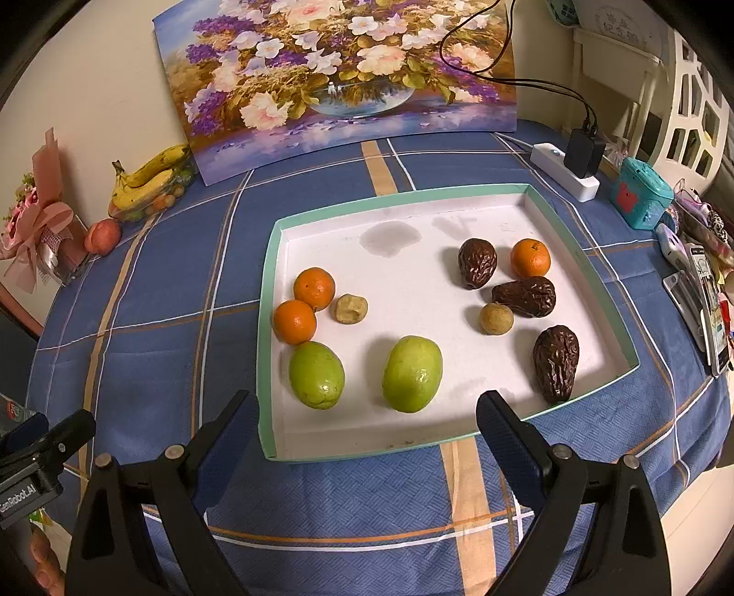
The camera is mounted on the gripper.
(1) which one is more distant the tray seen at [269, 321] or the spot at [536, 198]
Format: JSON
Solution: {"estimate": "spot at [536, 198]"}
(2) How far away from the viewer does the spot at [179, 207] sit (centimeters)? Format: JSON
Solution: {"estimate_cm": 40.7}
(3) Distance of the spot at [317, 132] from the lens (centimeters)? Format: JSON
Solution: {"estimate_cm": 39.1}
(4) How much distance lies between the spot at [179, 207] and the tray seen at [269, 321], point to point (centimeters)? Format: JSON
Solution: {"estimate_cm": 38.2}
